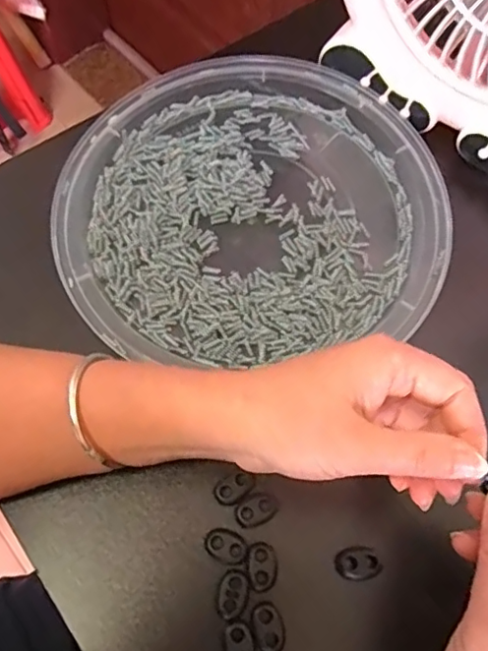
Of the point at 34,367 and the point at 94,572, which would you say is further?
the point at 94,572

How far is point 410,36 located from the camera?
1.213 ft

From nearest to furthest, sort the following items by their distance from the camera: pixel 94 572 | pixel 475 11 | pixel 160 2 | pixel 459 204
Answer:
pixel 475 11
pixel 94 572
pixel 459 204
pixel 160 2

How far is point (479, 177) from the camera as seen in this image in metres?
0.398

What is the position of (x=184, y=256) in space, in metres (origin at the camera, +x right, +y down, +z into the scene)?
(-0.037, -0.043, 0.349)

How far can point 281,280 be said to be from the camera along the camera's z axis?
1.127 feet

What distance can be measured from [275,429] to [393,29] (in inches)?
11.40

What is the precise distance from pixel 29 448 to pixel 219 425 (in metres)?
0.090

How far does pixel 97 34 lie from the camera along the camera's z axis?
1.556m

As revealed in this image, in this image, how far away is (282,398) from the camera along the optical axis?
0.761ft

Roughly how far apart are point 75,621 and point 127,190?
28.7 cm

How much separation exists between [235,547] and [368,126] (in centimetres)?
28.9

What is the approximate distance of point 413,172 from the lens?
1.235 ft

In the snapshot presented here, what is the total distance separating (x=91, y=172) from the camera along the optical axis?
36.9cm

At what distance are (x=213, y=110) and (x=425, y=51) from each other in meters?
0.146

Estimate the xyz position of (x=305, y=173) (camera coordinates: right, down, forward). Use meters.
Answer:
(0.041, -0.102, 0.378)

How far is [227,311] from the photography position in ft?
1.093

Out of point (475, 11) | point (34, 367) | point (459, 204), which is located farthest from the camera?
point (459, 204)

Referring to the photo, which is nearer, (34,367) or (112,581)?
(34,367)

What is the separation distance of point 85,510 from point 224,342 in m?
0.144

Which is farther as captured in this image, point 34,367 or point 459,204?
point 459,204

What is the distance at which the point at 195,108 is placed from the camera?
402mm

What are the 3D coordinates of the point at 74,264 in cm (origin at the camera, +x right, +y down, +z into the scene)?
(-10.2, -3.7, 33.8)
